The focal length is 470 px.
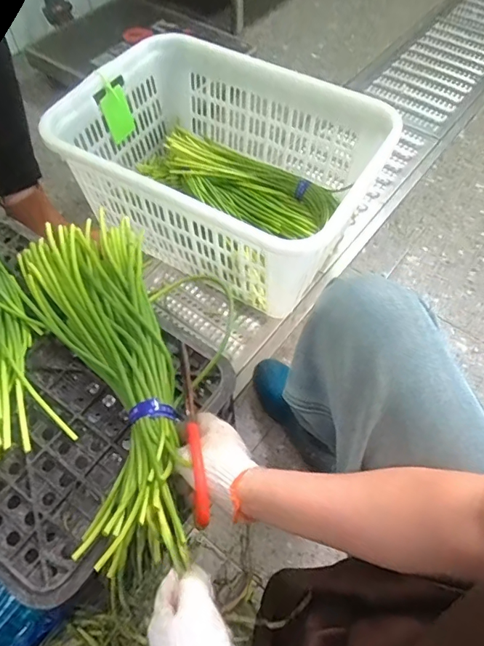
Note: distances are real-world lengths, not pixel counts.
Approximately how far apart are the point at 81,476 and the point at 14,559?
0.100 m

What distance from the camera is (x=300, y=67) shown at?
1487 millimetres

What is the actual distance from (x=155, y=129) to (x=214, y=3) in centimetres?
67.4

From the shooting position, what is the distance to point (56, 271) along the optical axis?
64.2cm

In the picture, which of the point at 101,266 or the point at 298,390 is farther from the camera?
the point at 101,266

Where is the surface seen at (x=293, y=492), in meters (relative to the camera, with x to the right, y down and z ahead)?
(0.045, 0.147, 0.407)

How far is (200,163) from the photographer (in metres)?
1.020

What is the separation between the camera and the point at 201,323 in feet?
3.079

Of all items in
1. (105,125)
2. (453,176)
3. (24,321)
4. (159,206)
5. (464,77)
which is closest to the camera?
(24,321)

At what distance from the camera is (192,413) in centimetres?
51.5

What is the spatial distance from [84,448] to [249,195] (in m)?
0.675

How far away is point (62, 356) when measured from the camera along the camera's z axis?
0.603 metres

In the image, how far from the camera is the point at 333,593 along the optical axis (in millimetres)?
407

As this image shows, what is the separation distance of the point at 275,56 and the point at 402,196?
0.679 meters

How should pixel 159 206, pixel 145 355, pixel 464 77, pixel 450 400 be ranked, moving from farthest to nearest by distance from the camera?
pixel 464 77 → pixel 159 206 → pixel 145 355 → pixel 450 400

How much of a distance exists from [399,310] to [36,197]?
0.805m

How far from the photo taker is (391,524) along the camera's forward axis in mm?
360

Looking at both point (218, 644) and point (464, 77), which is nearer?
point (218, 644)

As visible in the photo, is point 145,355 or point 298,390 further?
point 145,355

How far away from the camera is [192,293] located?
0.987 m

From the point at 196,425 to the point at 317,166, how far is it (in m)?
0.816

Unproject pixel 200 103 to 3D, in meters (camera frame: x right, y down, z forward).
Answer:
(-0.095, -0.505, 1.074)

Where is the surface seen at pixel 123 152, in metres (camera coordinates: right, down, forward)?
(-0.261, -0.377, 1.032)
